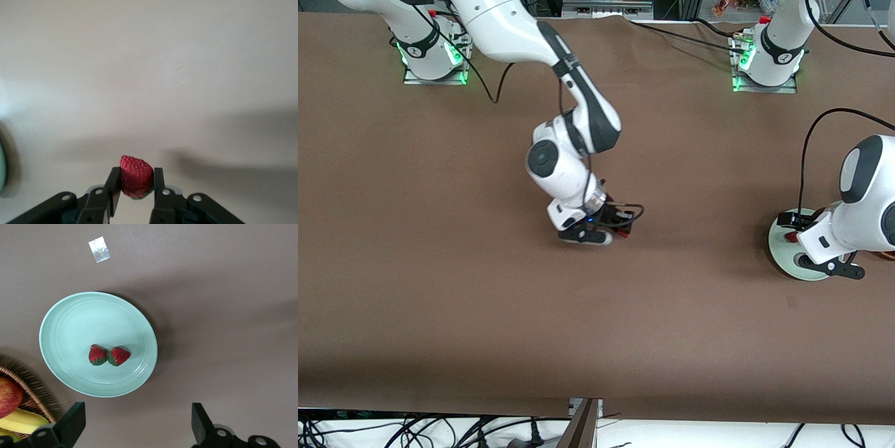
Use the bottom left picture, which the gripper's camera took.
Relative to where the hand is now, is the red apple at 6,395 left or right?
left

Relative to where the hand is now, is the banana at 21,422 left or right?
left

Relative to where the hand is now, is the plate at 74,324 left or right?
left

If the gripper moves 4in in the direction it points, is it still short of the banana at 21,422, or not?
Yes

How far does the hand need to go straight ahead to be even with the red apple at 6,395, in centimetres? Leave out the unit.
14.1

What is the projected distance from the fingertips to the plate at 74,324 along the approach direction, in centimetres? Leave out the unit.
15.1

